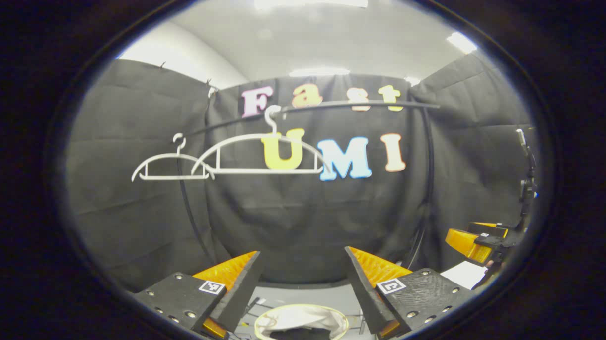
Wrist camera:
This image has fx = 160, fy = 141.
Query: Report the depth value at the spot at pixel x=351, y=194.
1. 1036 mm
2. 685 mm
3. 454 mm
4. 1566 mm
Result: 1
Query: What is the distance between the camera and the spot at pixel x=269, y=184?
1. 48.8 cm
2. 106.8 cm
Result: 2
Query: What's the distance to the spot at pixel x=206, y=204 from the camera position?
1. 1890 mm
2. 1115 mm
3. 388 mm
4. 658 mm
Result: 2
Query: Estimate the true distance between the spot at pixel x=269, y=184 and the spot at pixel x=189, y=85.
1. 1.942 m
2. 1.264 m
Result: 2
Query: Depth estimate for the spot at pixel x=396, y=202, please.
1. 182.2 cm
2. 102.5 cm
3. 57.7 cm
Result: 2
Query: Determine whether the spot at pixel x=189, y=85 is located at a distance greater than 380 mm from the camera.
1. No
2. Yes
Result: 2
